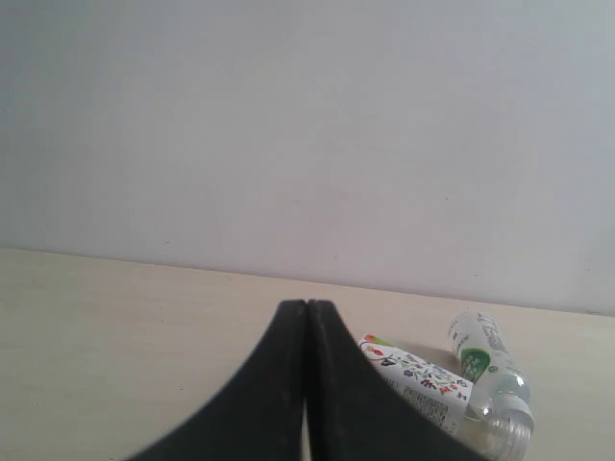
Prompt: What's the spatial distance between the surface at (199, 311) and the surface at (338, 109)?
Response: approximately 32.6 centimeters

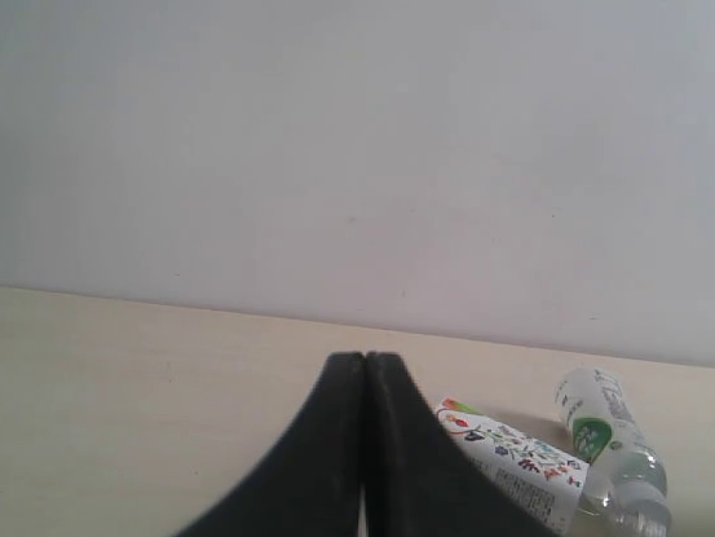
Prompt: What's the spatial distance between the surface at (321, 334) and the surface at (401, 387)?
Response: approximately 60.3 centimeters

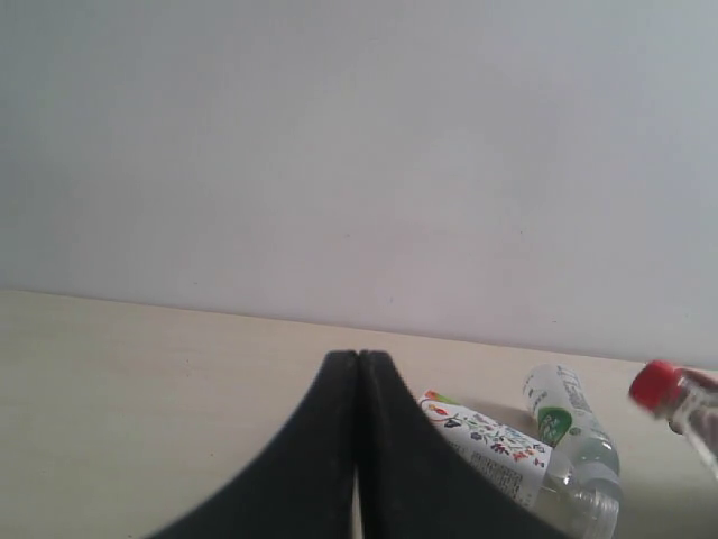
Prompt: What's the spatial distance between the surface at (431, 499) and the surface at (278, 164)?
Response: approximately 60.8 centimeters

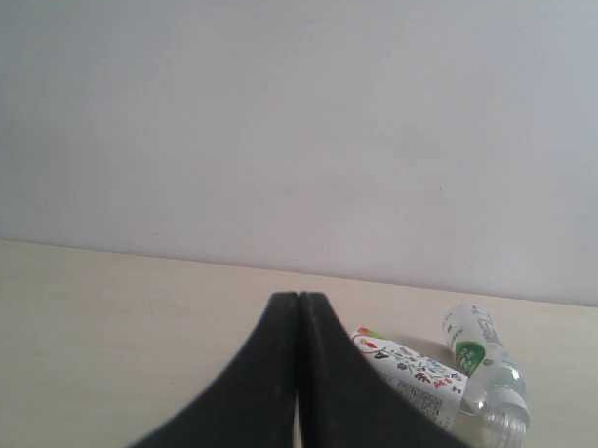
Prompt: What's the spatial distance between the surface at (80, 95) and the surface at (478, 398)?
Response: approximately 56.3 centimeters

